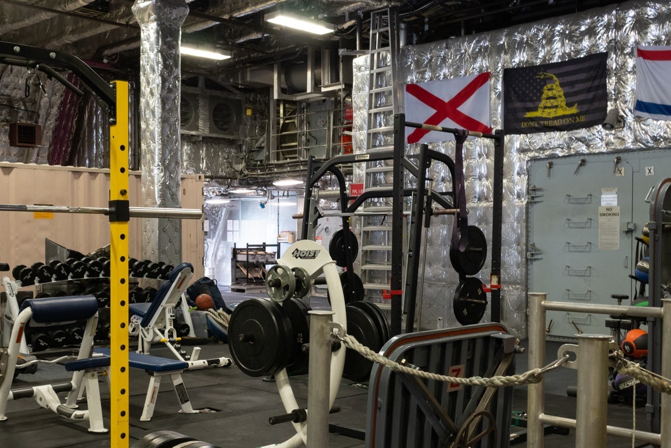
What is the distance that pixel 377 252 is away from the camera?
10.1 metres

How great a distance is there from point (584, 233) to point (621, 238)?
414 mm

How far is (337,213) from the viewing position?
580 cm

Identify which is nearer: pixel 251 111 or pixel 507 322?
pixel 507 322

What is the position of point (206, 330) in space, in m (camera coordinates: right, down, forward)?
(-1.56, 1.29, 9.19)

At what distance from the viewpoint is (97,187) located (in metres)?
10.2

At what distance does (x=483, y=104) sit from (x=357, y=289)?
13.6 ft

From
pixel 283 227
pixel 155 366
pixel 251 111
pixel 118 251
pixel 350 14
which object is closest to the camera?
pixel 118 251

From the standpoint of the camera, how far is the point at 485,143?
934 cm

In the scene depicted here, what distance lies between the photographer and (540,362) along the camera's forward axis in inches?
122

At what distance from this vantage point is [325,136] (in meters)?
14.0

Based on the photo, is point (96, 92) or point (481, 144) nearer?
point (96, 92)

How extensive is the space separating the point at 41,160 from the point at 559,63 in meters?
8.95

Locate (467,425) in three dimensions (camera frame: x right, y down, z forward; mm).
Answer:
(439, 672, 2582)

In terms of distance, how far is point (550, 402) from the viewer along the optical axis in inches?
235

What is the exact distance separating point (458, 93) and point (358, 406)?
489cm

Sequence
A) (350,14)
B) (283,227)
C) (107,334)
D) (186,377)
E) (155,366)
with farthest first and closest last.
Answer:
(283,227), (350,14), (107,334), (186,377), (155,366)

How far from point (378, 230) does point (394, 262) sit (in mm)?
4774

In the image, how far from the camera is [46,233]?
9586 mm

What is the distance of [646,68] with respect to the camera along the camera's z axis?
7978 millimetres

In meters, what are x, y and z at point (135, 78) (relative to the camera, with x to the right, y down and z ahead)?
(-3.64, -2.65, 13.90)

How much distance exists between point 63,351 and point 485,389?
6.39 meters

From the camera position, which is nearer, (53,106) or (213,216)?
(53,106)
